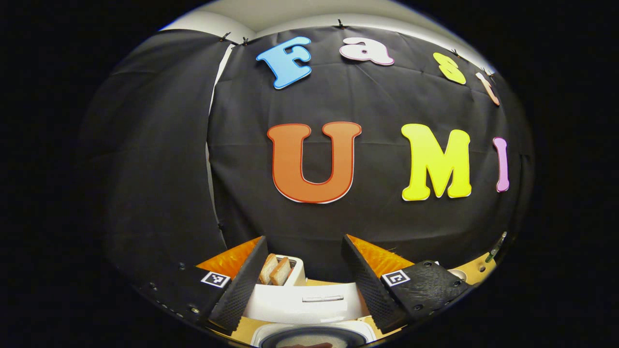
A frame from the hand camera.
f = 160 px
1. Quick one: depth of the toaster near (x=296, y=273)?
33.1 centimetres
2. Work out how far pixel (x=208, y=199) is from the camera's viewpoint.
50.8 centimetres
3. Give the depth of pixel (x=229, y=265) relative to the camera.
8.4 centimetres
